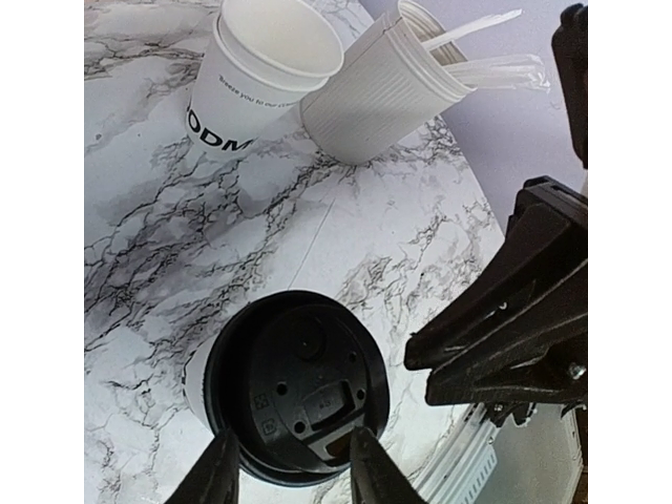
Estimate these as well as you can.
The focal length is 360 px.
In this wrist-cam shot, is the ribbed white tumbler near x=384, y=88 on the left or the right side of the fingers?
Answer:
Right, no doubt.
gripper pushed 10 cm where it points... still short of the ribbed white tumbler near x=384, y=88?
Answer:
Yes.
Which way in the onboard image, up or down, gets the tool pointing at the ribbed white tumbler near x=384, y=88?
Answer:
Up, in its own frame.
